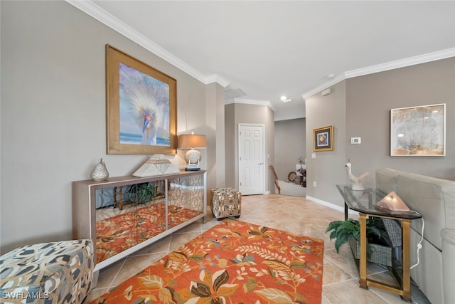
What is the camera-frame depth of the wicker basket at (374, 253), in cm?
145.6
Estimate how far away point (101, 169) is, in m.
1.578
